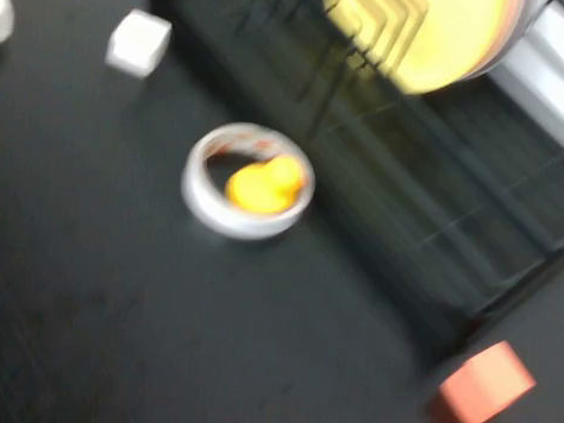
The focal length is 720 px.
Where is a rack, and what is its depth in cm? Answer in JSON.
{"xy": [455, 199], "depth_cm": 63.9}
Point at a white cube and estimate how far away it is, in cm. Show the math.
Location: (141, 38)
Edge pixels: (125, 71), (151, 14)
Size in pixels = √((151 - 125)² + (71 - 14)²) = 63 px
Physical size ≈ 5.2 cm
Depth = focal length · physical size / size in pixels = 720 · 5.2 / 63 = 59.4 cm
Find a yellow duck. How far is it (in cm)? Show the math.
Location: (264, 187)
Edge pixels: (229, 199), (303, 177)
Size in pixels = √((303 - 229)² + (199 - 177)²) = 77 px
Physical size ≈ 5.7 cm
Depth = focal length · physical size / size in pixels = 720 · 5.7 / 77 = 53.3 cm
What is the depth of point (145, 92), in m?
0.577
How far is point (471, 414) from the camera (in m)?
0.510
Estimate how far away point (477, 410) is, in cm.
50.6
